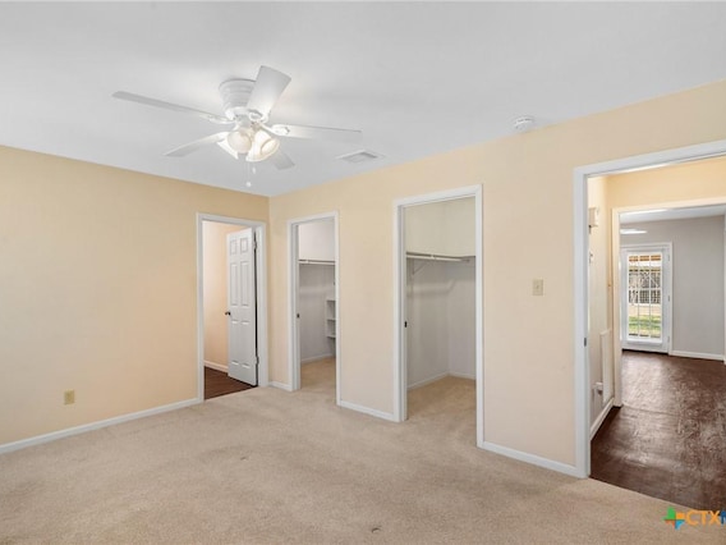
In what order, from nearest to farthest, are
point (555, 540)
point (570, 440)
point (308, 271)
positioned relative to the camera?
point (555, 540)
point (570, 440)
point (308, 271)

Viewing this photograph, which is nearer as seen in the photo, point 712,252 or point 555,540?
point 555,540

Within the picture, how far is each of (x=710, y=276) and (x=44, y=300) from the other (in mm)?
9310

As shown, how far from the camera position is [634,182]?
3912mm

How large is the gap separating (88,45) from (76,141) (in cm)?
155

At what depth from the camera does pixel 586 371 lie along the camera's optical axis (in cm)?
268

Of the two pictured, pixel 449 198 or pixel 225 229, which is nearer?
pixel 449 198

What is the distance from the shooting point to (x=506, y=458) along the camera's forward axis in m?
2.95

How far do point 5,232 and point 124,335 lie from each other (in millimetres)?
1267

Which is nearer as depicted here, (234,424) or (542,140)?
(542,140)

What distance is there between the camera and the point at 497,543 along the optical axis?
2014mm

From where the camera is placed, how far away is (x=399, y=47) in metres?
1.88

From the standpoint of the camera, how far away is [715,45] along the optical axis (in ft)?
6.13

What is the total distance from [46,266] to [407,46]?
3.41 meters

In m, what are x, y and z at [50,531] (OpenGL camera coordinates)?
(-1.70, -1.41, -2.14)

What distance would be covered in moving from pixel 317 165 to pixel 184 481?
109 inches

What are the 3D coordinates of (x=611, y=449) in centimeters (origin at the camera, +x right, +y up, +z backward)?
(196, -140, -311)

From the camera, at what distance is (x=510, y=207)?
3014mm

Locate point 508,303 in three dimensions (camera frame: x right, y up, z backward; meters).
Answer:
(1.11, -0.24, -3.03)

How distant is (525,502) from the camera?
7.78 feet

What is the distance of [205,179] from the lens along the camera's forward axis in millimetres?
4242

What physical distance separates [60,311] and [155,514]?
212 centimetres

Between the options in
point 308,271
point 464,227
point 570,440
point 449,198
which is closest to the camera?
point 570,440
